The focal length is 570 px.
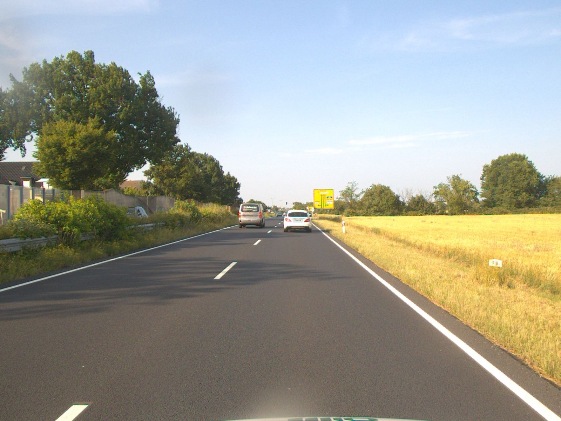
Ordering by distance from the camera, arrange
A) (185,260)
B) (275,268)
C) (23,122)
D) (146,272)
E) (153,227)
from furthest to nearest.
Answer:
(23,122) > (153,227) > (185,260) > (275,268) > (146,272)

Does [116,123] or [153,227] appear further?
[116,123]

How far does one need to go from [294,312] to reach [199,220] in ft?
104

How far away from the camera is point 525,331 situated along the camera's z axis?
22.3 ft

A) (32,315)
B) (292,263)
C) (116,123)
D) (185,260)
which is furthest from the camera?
(116,123)

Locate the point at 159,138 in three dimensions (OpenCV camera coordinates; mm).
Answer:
(-15474, -8753, 73164)

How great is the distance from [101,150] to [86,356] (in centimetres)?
5981

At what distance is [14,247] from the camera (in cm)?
1430

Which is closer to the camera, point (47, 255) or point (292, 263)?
point (47, 255)

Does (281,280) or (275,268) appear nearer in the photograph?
(281,280)

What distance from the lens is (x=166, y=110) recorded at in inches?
2867

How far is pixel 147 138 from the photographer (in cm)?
7399

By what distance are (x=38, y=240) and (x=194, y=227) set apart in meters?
21.5

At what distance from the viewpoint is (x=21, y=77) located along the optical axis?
227 ft

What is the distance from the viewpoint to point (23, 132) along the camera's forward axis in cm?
4437

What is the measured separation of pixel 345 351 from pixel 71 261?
1091cm

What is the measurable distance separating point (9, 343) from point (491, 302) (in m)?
7.23

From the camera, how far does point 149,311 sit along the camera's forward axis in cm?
852

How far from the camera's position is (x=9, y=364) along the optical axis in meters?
5.70

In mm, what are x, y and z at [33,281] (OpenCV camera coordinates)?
(-5024, 1374, 11724)

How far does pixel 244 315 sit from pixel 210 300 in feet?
4.46

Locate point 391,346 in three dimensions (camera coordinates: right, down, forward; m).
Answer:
(1.27, 1.49, 6.46)

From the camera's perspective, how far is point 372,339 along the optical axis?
22.1 feet
